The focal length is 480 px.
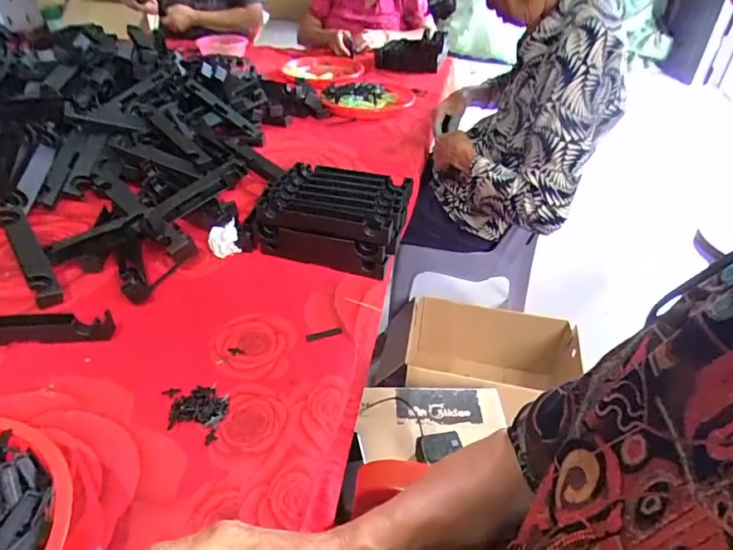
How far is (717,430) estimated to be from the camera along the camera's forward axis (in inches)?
8.33

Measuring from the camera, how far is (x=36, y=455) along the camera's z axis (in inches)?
14.99

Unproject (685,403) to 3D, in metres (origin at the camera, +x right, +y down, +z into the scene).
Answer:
(0.156, 0.063, 0.236)

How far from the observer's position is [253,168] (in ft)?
3.13

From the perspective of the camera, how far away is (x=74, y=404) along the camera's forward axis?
0.51 m

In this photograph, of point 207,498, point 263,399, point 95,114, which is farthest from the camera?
point 95,114

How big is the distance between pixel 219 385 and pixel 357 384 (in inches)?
8.41

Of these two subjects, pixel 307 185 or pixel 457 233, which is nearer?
pixel 307 185

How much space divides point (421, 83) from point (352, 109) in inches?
12.65

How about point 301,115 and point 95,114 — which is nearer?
point 95,114

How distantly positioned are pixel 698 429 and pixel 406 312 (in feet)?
3.33

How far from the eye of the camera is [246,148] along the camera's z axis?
1.03m

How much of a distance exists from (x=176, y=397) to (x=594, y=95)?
768mm

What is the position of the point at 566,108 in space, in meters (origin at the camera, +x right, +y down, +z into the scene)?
(0.329, -0.274, 0.792)

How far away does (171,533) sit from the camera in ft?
1.35

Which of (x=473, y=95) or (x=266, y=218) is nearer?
(x=266, y=218)

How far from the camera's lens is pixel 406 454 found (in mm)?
866

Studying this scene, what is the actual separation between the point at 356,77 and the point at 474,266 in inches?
27.23

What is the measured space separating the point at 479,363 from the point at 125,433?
0.97 metres

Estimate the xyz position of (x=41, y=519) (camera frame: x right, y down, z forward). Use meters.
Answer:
(-0.230, 0.174, 0.342)

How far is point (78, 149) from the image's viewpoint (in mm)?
872

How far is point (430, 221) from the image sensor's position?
1075 millimetres

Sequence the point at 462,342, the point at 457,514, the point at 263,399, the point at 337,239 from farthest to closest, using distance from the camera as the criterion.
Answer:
the point at 462,342 > the point at 337,239 > the point at 263,399 > the point at 457,514
